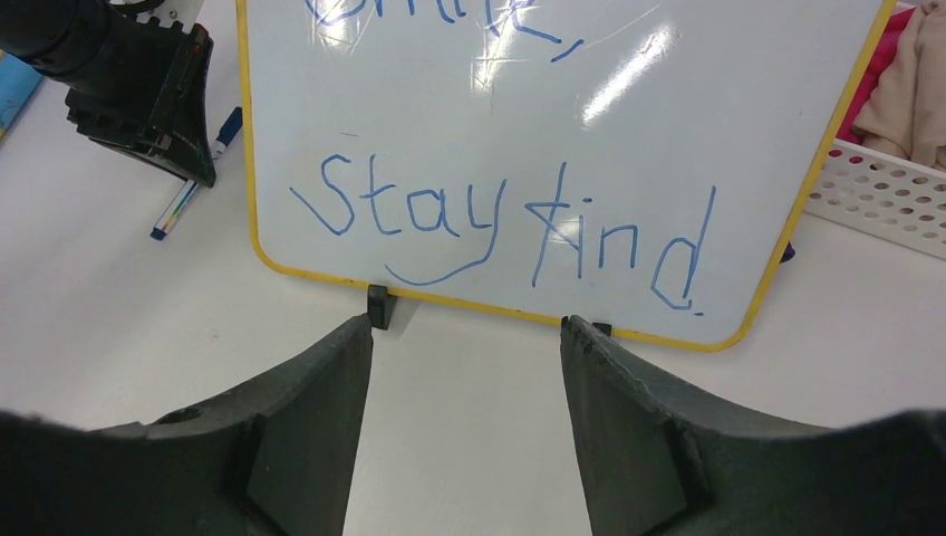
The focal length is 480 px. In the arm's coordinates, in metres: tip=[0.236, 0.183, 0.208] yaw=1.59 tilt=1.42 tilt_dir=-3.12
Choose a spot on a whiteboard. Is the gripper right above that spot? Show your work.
Whiteboard: at (533, 159)
Going straight down, the gripper lands at: (463, 445)
Error right in the picture ~ 0.041 m
Error up in the picture ~ 0.144 m
Picture right, in the arm's axes = (cos(yaw), sin(yaw)) = (cos(1.59), sin(1.59)) = (-0.019, 1.000)
Picture up, in the arm's axes = (-sin(yaw), cos(yaw)) = (-1.000, -0.019)
Move = error right * picture right + error up * picture up = 0.041 * (-0.019, 1.000) + 0.144 * (-1.000, -0.019) = (-0.145, 0.038) m
New position = tip + move = (0.236, 0.183) + (-0.145, 0.038) = (0.091, 0.221) m
Length of the move = sqrt((-0.145)**2 + 0.038**2) = 0.150 m
Lined up (within 0.02 m)? 0.150 >= 0.02, so no
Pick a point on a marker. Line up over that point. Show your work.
Marker: at (231, 127)
Going straight down, the gripper lands at: (463, 445)
Error right in the picture ~ -0.214 m
Error up in the picture ~ 0.270 m
Picture right, in the arm's axes = (cos(yaw), sin(yaw)) = (cos(1.59), sin(1.59)) = (-0.019, 1.000)
Picture up, in the arm's axes = (-sin(yaw), cos(yaw)) = (-1.000, -0.019)
Move = error right * picture right + error up * picture up = -0.214 * (-0.019, 1.000) + 0.270 * (-1.000, -0.019) = (-0.266, -0.219) m
New position = tip + move = (0.236, 0.183) + (-0.266, -0.219) = (-0.030, -0.036) m
Length of the move = sqrt((-0.266)**2 + (-0.219)**2) = 0.345 m
Lined up before moving (within 0.02 m)? 0.345 >= 0.02, so no
